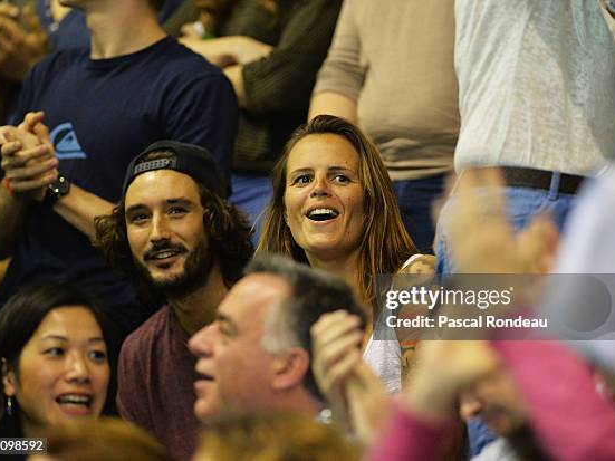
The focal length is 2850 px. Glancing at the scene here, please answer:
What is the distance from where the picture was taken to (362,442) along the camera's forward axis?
176 inches

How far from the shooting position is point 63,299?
300 inches

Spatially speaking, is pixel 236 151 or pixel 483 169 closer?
pixel 483 169

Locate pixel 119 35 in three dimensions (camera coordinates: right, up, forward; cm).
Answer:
(-61, 64, 926)

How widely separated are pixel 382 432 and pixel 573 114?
1695mm

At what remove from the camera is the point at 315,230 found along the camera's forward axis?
7359 mm

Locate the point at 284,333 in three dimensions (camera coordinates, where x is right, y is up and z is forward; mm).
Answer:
(-43, -187, 5184)

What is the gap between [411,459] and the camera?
394cm

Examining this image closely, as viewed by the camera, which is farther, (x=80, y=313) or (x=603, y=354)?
(x=80, y=313)

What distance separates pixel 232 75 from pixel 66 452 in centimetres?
504

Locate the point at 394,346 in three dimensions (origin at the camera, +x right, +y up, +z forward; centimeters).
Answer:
(21, -28, 675)

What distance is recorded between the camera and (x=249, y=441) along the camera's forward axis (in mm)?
4059

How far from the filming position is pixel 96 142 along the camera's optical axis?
8774 millimetres

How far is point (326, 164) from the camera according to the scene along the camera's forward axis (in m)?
7.58

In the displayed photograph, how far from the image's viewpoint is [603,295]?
443 cm

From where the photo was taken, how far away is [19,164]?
853 cm

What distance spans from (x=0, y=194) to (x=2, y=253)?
30 cm

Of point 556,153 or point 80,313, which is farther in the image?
point 80,313

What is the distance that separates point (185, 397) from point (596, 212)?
3.75 metres

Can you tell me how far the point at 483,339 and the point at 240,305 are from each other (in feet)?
3.17

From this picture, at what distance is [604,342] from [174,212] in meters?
3.59

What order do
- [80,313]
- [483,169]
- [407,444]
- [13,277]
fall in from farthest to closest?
[13,277] → [80,313] → [483,169] → [407,444]

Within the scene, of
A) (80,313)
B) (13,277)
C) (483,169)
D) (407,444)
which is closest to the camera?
(407,444)
